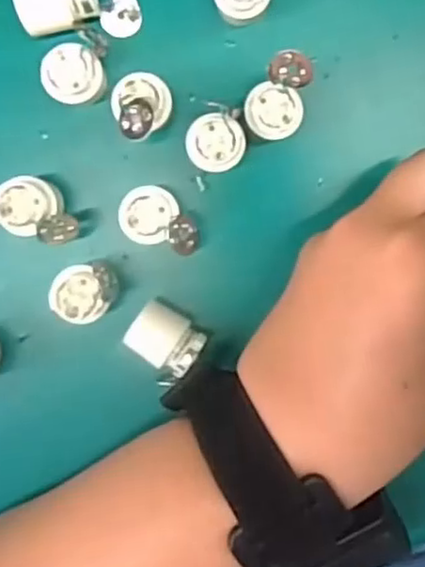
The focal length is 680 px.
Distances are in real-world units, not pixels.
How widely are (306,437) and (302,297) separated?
4.6 cm

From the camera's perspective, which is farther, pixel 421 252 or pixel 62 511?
pixel 62 511

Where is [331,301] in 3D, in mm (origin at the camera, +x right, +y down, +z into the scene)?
(38, 6, 217)

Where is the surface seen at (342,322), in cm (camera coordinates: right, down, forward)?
(4.1, 1.2, 21.1)

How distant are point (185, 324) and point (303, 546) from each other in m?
0.09

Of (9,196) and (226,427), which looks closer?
(226,427)

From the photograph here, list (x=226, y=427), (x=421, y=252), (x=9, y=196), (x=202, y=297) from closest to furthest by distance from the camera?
(x=421, y=252) < (x=226, y=427) < (x=9, y=196) < (x=202, y=297)

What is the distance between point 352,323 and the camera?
209mm

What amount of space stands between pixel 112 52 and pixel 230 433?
0.15m

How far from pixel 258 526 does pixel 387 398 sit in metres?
0.05

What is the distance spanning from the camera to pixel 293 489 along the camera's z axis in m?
0.21

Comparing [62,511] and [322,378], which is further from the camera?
[62,511]

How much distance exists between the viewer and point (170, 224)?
0.25m

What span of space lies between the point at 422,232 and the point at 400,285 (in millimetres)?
18

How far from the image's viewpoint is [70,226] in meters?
0.25

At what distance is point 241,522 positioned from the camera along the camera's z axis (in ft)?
0.69

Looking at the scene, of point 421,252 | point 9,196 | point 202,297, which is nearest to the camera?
point 421,252

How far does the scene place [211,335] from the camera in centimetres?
28.7

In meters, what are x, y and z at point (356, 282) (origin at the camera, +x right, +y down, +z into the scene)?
(0.045, 0.000, 0.209)

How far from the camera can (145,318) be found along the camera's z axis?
0.26 metres

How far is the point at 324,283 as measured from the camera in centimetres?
22.0

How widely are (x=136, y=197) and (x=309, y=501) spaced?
11.8 centimetres

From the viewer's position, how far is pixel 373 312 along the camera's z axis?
0.672 ft
